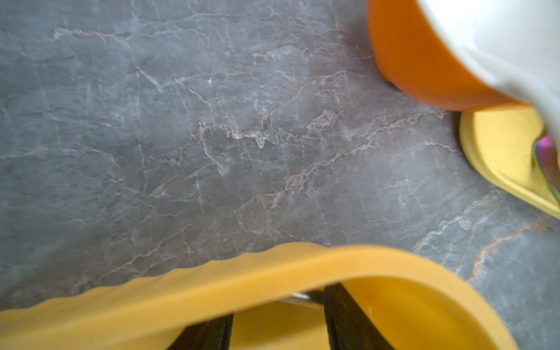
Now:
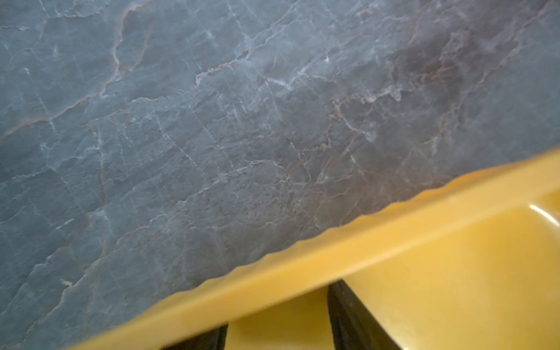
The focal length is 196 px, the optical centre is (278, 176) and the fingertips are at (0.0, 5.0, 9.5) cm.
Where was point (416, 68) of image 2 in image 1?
[285, 126]
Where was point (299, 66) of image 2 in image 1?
[180, 74]
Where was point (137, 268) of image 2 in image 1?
out of view
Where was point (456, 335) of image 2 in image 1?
out of view
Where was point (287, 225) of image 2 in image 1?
[98, 229]
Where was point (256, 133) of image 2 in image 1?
[103, 120]
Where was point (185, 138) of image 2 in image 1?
[11, 89]
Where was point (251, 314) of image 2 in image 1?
out of view
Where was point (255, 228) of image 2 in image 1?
[58, 221]
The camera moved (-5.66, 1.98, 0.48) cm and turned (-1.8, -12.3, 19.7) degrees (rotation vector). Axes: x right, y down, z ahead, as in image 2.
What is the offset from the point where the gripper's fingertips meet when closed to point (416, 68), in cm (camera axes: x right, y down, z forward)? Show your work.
Same point in image 1: (285, 126)
Lens distortion: small
With the camera's turn undone = (285, 126) rotated by (1.8, 12.3, -19.7) degrees = (308, 112)
Parallax in x = 308 − 416 = -108 px
Pixels from centre = 308 − 278 = 30 px
Depth = (focal length × move right − pixels from centre × move ahead) / parallax = (196 × (-5.66) − 30 × 0.48) / (-108) = (-1109.36 − 14.4) / (-108) = -1123.76 / (-108) = 10.4 cm
Right of the camera ≈ 7.3 cm
Down from the camera ≈ -5.4 cm
From the fingertips = (right, down, depth) − fingertips = (7.3, -5.4, 10.4) − (0.0, 5.0, 9.5) = (7.3, -10.4, 0.9) cm
Would the fingertips close on that exact spot? no
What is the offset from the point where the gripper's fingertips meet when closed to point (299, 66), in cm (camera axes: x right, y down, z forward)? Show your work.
Same point in image 1: (180, 74)
Lens distortion: small
With the camera's turn undone = (180, 74) rotated by (1.8, 12.3, -19.7) degrees = (200, 105)
Parallax in x = 200 − 299 = -99 px
Pixels from centre = 200 − 278 = -78 px
Depth = (focal length × move right − pixels from centre × move ahead) / parallax = (196 × (-5.66) − (-78) × 0.48) / (-99) = (-1109.36 − (-37.44)) / (-99) = -1071.92 / (-99) = 10.8 cm
Right of the camera ≈ 1.2 cm
Down from the camera ≈ -5.7 cm
From the fingertips = (right, down, depth) − fingertips = (1.2, -5.7, 10.8) − (0.0, 5.0, 9.5) = (1.2, -10.7, 1.3) cm
Would the fingertips close on that exact spot? no
